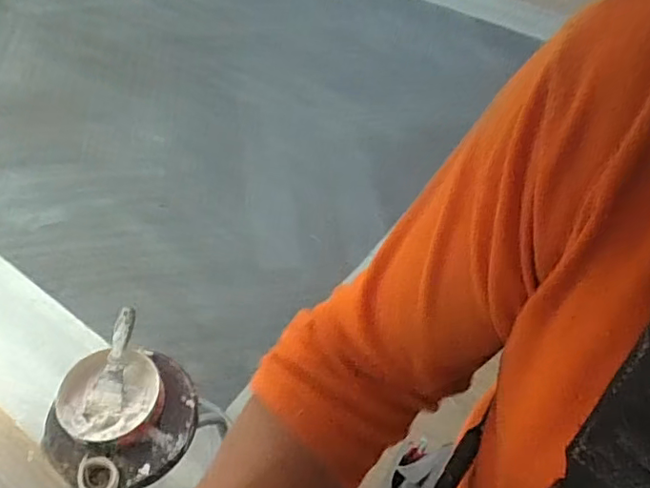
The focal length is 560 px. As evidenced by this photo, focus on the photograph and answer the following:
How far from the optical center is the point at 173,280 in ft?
5.743

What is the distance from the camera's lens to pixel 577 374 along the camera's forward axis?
0.234m

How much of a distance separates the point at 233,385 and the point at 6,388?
612mm

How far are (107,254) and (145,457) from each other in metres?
0.990

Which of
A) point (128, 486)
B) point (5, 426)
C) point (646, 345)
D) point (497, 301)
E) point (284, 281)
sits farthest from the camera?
point (284, 281)

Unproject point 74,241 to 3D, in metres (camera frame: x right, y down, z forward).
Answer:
(-0.823, -0.008, 1.855)

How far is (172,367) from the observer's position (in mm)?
1074

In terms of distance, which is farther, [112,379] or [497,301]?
[112,379]

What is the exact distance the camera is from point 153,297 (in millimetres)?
1696

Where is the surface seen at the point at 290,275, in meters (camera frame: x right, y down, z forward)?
(-0.116, 0.107, 1.885)

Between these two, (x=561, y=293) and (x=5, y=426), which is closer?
(x=561, y=293)

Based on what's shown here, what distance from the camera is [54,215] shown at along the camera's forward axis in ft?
6.359

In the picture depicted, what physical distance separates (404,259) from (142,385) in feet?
2.740

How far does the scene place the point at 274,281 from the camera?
183.9cm

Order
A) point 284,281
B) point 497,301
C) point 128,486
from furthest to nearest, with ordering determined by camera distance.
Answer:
point 284,281, point 128,486, point 497,301

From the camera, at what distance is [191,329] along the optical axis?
162.8cm

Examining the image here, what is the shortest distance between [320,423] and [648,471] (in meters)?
0.191

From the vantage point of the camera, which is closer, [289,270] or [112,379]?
[112,379]

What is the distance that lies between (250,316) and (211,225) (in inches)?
15.71

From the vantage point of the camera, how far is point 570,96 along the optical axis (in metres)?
0.210

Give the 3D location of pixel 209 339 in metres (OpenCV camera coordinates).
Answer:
(-0.332, 0.274, 1.615)

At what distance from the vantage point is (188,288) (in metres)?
1.744

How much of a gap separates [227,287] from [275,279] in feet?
0.533
